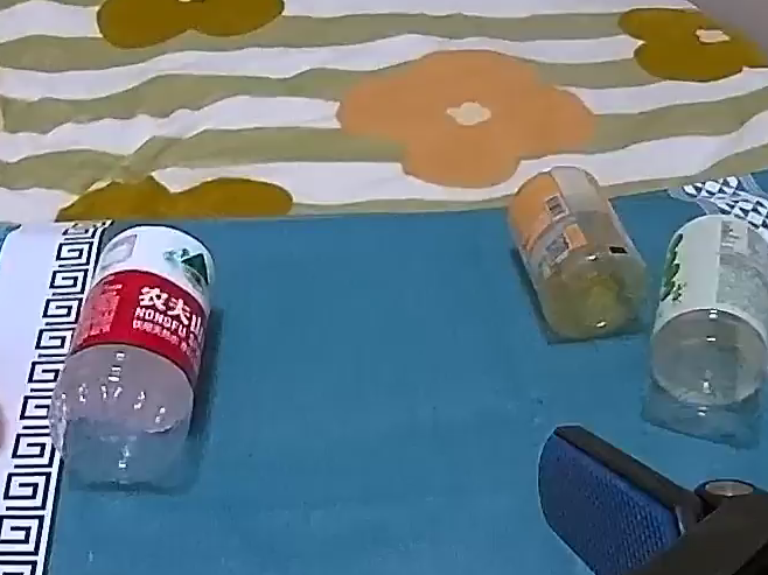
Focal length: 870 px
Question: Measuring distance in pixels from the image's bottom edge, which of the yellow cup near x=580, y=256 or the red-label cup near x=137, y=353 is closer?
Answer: The red-label cup

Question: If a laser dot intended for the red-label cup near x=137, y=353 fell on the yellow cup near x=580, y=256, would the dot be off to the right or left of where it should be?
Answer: Right

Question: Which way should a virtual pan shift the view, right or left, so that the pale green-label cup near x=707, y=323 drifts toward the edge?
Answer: Left

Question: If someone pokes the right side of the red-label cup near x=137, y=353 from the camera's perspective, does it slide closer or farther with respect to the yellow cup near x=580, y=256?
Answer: Farther

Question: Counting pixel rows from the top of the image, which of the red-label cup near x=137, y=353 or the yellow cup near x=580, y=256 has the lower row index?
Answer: The yellow cup

